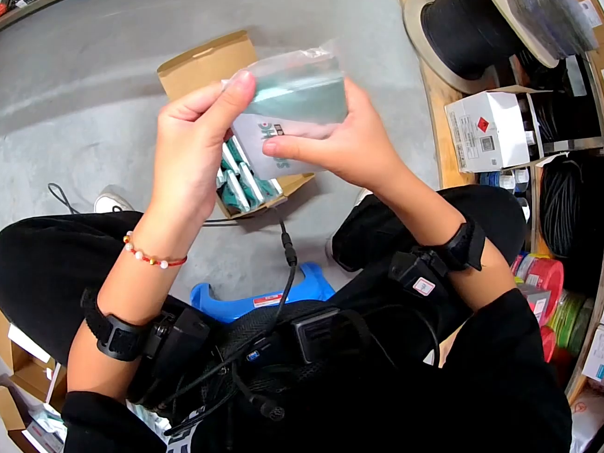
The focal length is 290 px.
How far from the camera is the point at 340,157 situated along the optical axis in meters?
0.19

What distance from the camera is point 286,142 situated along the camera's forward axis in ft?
0.65

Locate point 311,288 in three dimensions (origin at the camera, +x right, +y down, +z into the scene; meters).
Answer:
(0.020, 0.116, 0.531)

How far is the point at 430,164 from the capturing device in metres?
0.73

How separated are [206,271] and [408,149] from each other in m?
0.59

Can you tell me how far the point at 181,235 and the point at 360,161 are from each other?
0.13m

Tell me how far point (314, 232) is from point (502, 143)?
52.0 centimetres

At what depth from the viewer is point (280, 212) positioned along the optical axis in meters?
0.62

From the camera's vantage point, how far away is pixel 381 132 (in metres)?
0.20

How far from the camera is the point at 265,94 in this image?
17.0cm

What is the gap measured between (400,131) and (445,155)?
0.16 m

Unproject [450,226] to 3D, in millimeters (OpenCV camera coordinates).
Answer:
(129, 1, 223)

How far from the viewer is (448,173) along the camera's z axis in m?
0.73

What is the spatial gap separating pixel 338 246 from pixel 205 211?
419 mm

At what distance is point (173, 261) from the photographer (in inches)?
7.25

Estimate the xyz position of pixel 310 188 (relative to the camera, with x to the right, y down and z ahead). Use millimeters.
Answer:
(19, -84, 638)

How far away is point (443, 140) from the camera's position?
71.0cm

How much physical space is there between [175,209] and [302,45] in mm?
612
